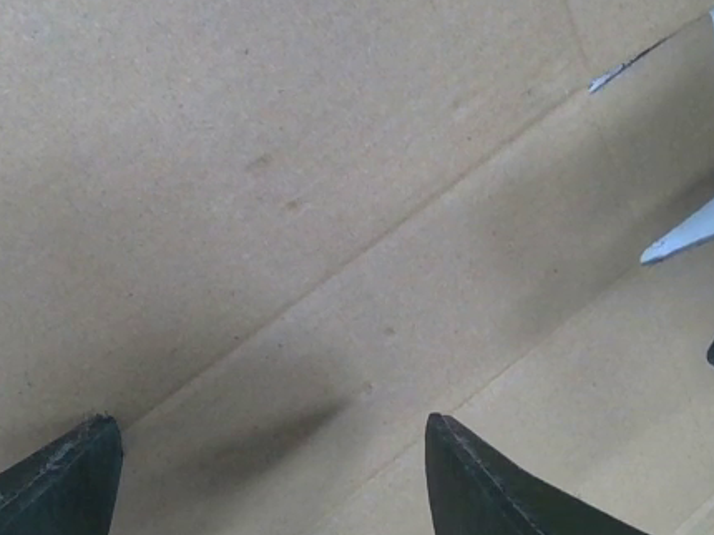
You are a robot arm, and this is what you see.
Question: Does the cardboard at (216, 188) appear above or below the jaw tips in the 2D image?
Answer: above

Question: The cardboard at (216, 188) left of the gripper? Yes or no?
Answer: yes

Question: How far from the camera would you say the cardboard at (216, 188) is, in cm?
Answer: 14.5 cm

